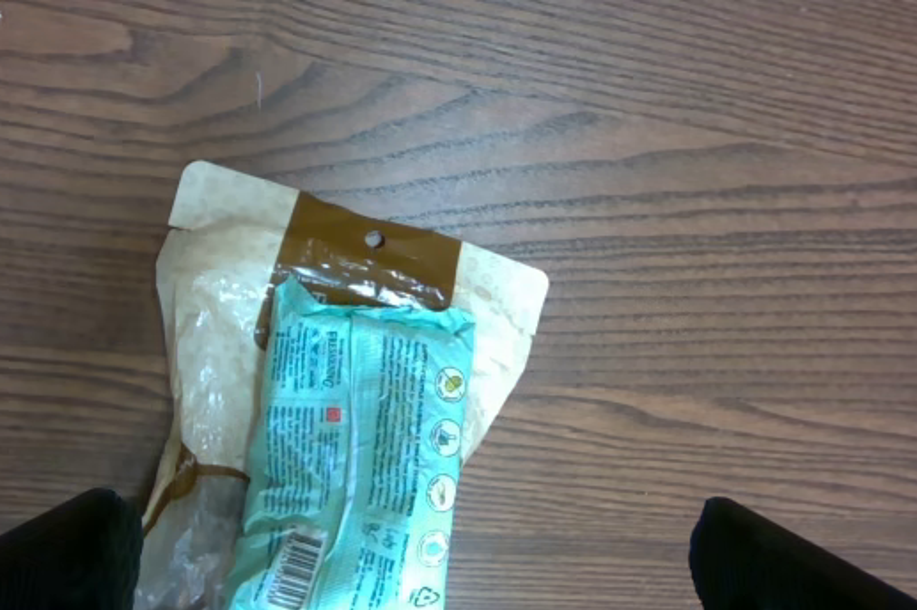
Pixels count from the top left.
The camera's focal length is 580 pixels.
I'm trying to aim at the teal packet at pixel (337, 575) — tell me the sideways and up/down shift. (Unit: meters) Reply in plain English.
To line the gripper up with the teal packet, it should move 0.023 metres to the left and 0.093 metres down.
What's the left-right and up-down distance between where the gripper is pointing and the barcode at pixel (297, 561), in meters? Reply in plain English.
The horizontal and vertical correction to target the barcode at pixel (297, 561) is 0.037 metres to the left and 0.089 metres down.
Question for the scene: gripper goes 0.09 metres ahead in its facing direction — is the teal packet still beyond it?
No
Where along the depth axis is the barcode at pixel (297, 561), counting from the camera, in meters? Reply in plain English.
The barcode at pixel (297, 561) has a depth from the camera of 0.197 metres.
